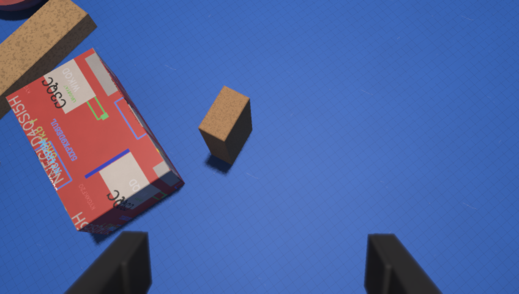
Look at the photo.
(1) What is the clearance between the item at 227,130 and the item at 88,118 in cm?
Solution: approximately 4.3 cm
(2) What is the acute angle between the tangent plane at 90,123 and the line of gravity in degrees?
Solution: approximately 90°
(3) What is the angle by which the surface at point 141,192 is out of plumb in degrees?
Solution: approximately 1°
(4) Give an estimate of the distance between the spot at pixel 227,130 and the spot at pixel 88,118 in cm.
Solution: approximately 14.7 cm
